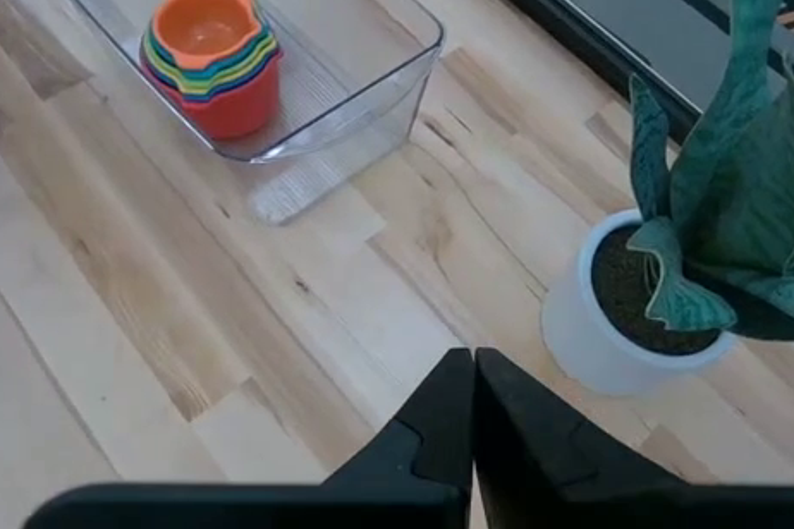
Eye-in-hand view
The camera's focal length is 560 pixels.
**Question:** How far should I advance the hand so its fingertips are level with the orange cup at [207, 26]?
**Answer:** roughly 29.3 cm

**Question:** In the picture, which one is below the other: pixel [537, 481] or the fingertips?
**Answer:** pixel [537, 481]

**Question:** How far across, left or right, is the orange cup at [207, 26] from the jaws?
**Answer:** left: 15.1 cm

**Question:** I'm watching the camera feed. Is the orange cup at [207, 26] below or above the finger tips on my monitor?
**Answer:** above

